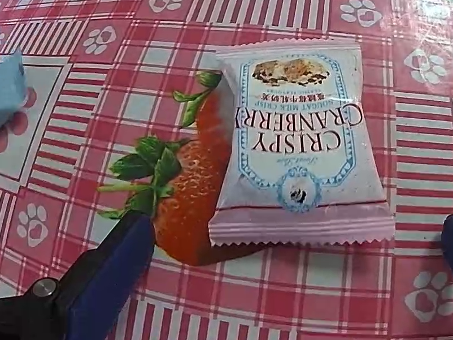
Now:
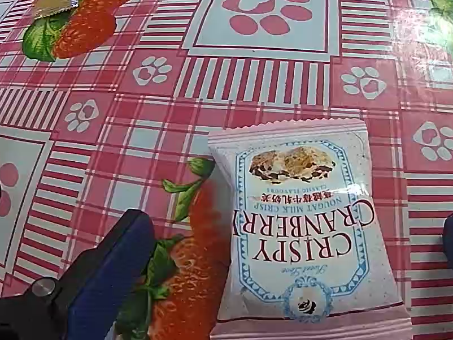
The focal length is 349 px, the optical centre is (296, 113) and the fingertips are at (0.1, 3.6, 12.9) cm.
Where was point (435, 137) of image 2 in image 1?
[424, 63]
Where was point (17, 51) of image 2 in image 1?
out of view
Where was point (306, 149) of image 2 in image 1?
[304, 60]
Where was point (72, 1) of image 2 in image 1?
out of view
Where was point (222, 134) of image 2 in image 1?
[229, 49]
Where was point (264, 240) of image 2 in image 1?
[262, 133]
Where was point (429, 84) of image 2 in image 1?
[421, 18]
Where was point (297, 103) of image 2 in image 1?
[298, 27]
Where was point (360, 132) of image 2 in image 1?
[354, 50]
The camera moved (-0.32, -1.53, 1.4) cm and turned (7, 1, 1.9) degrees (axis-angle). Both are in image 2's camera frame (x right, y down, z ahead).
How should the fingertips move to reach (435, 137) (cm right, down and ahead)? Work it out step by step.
Match in image 1: (424, 63)
Lens distortion: too large to triangulate
Depth by eye ≈ 13.1 cm
Right of the camera ≈ 5.5 cm
Down from the camera ≈ 1.0 cm
From the fingertips = (right, down, depth) - fingertips = (5.5, 1.0, 13.1) - (0.1, 3.6, 12.9) = (5.4, -2.6, 0.2) cm
Would closing now pinch that exact spot? no
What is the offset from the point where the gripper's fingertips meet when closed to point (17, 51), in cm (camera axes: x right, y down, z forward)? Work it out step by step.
Match in image 1: out of view, so can't triangulate
Depth by eye ≈ 16.6 cm
Right of the camera ≈ -17.7 cm
Down from the camera ≈ -3.9 cm
From the fingertips = (right, down, depth) - fingertips = (-17.7, -3.9, 16.6) - (0.1, 3.6, 12.9) = (-17.8, -7.5, 3.7) cm
Would closing now pinch that exact spot? no
